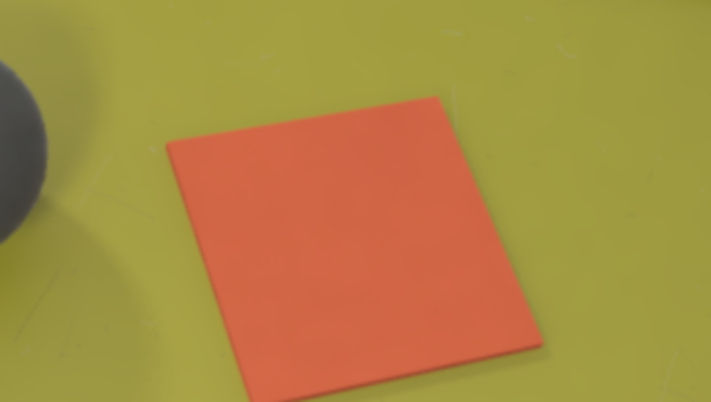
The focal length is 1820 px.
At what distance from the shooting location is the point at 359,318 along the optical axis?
565 mm

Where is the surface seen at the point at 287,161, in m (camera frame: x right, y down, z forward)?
(-0.022, -0.013, 0.591)

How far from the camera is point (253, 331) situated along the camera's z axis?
1.822 feet

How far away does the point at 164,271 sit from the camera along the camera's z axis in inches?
22.21

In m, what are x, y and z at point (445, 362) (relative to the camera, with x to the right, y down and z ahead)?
(0.028, 0.049, 0.564)

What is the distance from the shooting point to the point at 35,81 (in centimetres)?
59.2

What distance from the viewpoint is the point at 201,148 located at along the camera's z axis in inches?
23.10

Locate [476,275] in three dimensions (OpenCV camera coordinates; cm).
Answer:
(3.8, 2.4, 58.3)

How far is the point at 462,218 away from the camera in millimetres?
593

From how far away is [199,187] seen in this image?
579mm

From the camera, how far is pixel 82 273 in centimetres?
55.8

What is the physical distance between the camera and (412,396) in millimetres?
559
